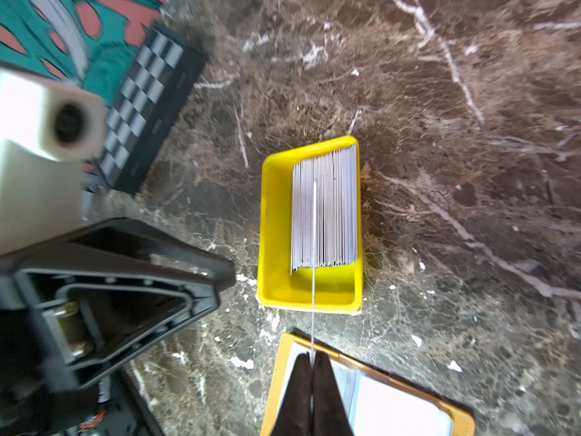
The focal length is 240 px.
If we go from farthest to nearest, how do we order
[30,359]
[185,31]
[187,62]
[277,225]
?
1. [185,31]
2. [187,62]
3. [277,225]
4. [30,359]

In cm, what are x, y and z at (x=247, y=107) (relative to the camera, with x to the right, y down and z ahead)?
(-5.5, -13.5, 33.1)

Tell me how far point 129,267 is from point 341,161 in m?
0.151

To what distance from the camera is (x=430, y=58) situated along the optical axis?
0.215 m

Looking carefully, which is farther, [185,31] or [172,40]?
[185,31]

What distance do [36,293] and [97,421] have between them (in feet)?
1.246

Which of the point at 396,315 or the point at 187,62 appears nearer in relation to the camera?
the point at 396,315

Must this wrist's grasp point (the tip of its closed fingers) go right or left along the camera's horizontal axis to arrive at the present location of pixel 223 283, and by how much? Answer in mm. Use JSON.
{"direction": "left", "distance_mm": 47}

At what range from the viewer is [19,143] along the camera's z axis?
0.385ft

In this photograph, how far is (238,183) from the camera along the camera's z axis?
315 mm

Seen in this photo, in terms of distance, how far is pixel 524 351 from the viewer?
0.148 meters

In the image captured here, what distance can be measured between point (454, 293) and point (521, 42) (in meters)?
0.190

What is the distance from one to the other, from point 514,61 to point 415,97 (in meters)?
0.072

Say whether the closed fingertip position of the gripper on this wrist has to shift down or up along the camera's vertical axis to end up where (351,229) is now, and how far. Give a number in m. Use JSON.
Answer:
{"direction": "up", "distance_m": 0.045}

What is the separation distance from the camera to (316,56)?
0.937 ft

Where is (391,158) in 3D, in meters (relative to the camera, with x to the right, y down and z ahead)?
(0.093, -0.050, 0.218)

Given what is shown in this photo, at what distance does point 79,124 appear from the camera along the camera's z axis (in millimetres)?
135

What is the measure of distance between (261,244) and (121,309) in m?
0.114

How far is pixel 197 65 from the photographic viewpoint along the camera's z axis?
39.2 centimetres

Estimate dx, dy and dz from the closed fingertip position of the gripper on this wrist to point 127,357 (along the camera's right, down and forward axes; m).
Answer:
(-0.089, 0.013, 0.037)

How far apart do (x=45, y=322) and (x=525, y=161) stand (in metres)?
0.296

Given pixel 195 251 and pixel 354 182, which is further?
pixel 354 182

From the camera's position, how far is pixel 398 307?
193mm

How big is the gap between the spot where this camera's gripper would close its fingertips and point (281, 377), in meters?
0.161

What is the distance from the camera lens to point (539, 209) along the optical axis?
156 millimetres

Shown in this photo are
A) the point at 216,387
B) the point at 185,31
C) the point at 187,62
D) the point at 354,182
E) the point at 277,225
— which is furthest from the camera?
the point at 185,31

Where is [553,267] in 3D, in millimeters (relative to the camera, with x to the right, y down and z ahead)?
(176, 30, 147)
